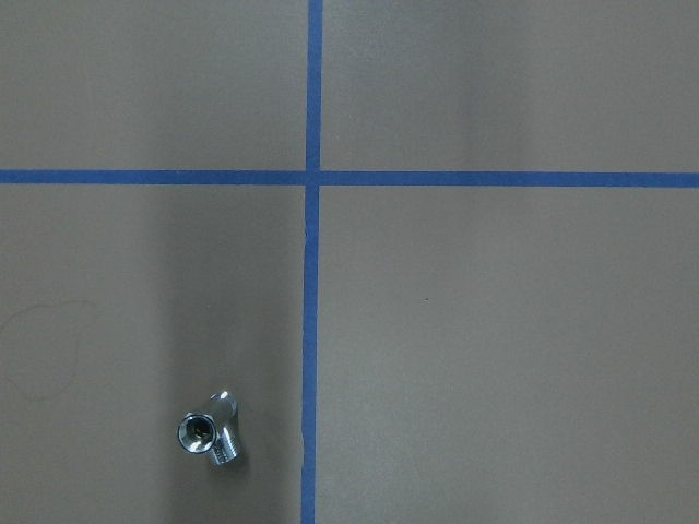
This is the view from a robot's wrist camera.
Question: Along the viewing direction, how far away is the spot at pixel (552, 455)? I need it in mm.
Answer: 356

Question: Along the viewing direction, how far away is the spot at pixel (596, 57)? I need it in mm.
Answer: 348

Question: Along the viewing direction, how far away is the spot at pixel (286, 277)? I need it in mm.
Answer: 360

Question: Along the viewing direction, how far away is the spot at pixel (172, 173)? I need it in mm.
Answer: 361

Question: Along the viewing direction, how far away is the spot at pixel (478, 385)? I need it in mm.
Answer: 357

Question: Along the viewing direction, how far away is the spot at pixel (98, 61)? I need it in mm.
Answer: 361

